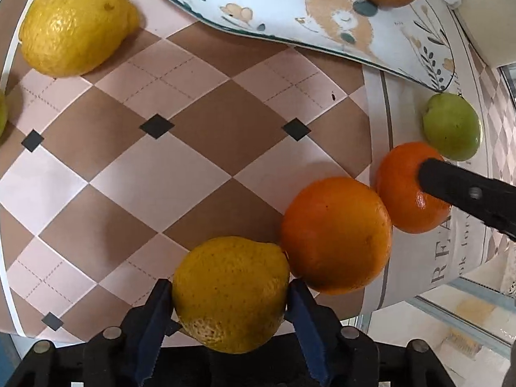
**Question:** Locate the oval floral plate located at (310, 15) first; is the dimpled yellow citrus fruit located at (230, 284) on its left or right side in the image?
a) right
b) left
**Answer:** b)

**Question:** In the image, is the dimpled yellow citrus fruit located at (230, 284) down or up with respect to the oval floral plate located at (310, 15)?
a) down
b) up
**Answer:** a)

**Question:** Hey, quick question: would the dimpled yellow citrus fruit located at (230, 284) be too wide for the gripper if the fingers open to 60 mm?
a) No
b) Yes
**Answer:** a)

